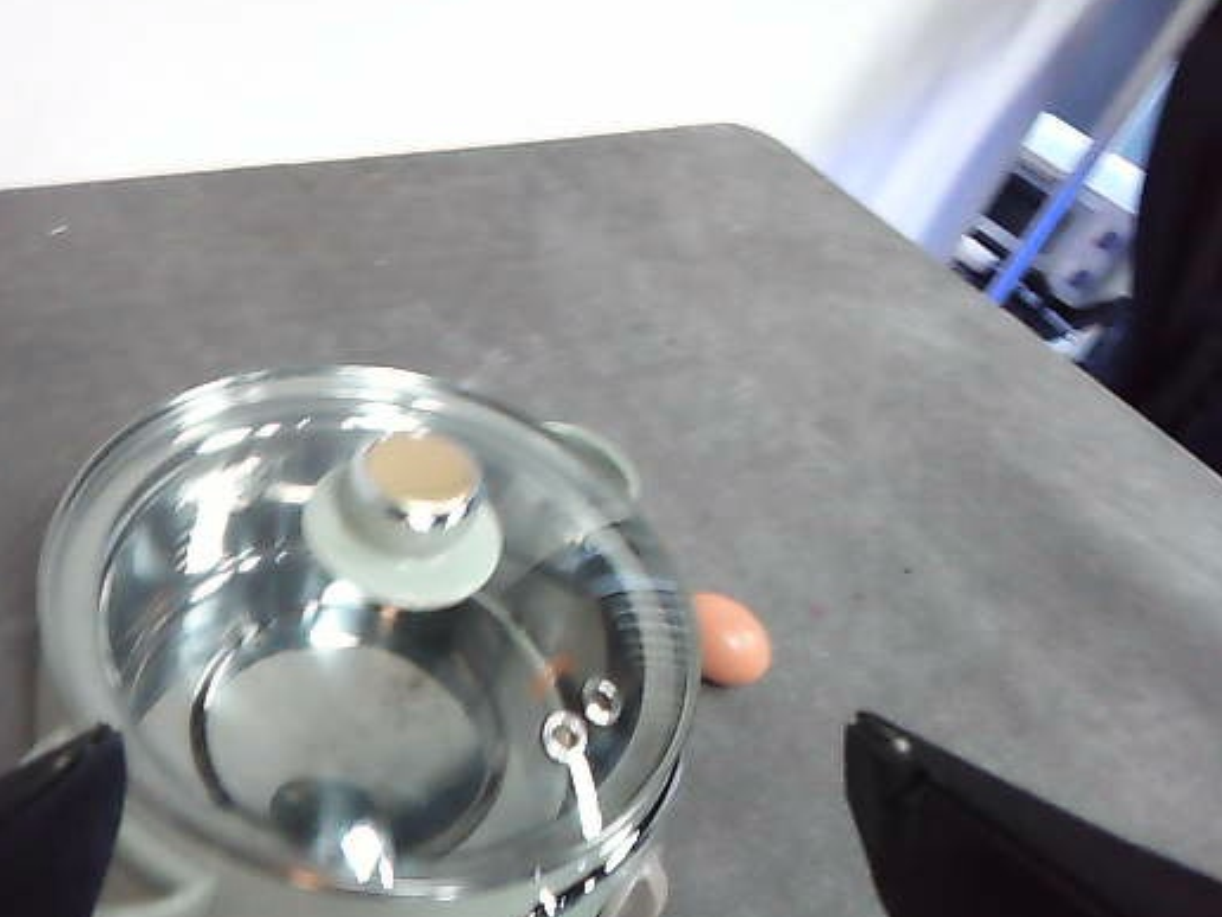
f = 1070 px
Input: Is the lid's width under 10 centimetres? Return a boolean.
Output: false
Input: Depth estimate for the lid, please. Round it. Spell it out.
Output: fifty-one centimetres
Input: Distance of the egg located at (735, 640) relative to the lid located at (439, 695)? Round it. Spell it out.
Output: sixteen centimetres
